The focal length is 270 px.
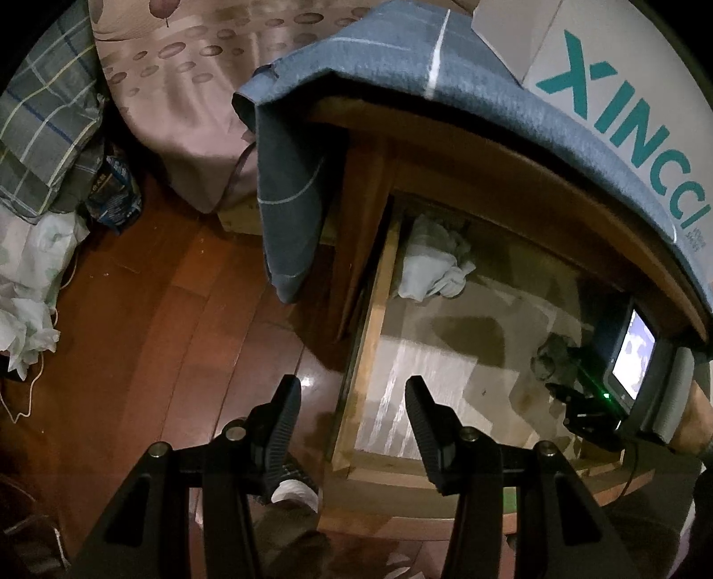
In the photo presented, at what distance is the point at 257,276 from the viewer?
536 mm

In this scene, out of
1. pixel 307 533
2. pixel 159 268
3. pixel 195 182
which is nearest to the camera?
pixel 307 533

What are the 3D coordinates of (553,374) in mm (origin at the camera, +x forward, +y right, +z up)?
(266, 250, -84)

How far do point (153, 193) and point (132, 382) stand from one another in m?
0.51

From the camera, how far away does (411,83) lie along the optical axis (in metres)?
0.05

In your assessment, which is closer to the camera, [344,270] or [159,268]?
[344,270]

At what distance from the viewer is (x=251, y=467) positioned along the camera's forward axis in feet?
0.22

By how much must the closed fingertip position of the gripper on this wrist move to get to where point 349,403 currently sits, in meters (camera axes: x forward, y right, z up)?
(0.045, -0.002, -0.030)

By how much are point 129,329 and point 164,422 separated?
0.23 meters

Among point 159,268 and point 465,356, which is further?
point 159,268

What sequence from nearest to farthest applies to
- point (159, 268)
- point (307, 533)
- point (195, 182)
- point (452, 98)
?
point (452, 98) < point (307, 533) < point (195, 182) < point (159, 268)

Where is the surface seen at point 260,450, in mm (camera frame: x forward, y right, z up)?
(69, -27, -42)

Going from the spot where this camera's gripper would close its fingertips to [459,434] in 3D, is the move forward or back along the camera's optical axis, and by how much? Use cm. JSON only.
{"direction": "back", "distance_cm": 5.6}

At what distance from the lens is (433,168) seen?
12.4 cm

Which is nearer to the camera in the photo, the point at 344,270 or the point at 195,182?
the point at 344,270

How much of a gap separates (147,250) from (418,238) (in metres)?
0.63

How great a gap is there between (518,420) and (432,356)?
0.436 feet

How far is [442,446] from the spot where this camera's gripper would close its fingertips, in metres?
0.07

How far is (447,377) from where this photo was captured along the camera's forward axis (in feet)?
0.83

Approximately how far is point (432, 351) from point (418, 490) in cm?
13.8

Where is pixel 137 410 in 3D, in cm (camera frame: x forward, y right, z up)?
(41.9, -45.3, -22.0)

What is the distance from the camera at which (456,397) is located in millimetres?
248

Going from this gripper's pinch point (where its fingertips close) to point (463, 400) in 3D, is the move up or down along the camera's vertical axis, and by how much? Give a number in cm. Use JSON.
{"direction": "down", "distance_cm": 5.9}

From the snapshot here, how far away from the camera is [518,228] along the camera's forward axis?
14.4cm

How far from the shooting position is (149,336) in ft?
1.54

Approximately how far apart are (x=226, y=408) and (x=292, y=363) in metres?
0.16

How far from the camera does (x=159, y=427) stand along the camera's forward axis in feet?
1.37
